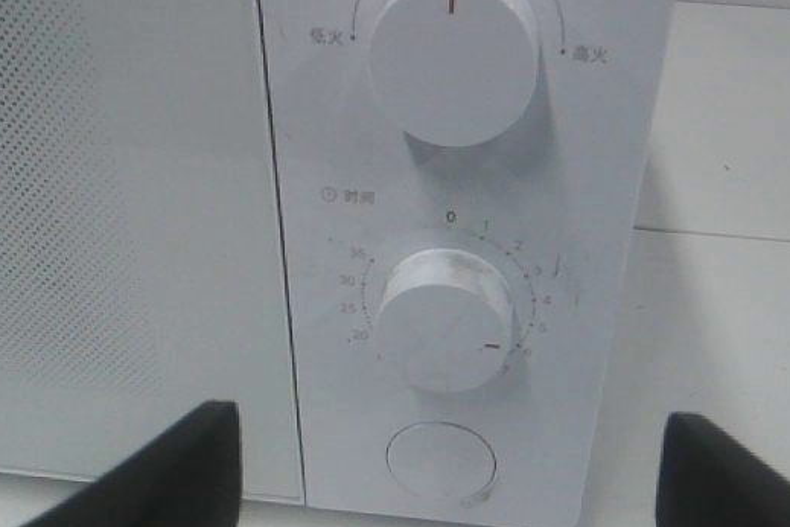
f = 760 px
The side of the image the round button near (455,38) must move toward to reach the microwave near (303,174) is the left.
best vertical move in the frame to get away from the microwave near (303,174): down
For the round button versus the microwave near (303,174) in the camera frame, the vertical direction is up.
